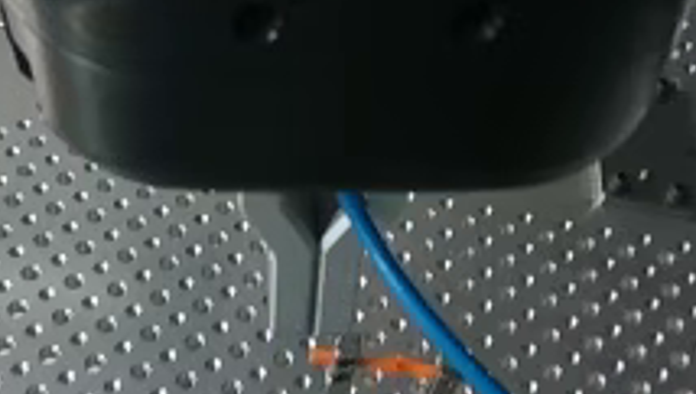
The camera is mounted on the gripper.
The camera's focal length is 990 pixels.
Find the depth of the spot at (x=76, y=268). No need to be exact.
17 inches
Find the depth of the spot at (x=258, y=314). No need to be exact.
17 inches
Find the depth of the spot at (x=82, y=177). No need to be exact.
19 inches
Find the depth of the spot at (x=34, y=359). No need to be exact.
16 inches
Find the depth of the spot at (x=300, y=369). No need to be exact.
17 inches
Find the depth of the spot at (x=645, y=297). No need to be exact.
19 inches
